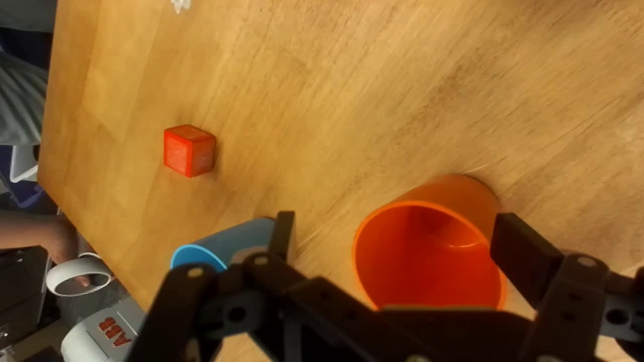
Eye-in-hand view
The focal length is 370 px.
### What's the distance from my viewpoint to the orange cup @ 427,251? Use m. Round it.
0.25 meters.

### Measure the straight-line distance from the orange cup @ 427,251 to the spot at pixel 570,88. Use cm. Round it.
13 centimeters.

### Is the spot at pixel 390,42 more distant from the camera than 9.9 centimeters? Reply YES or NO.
YES.

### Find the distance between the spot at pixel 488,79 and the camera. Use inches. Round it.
9 inches.

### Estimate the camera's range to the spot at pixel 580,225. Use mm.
216 millimeters.

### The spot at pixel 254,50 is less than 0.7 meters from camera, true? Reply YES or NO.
YES.

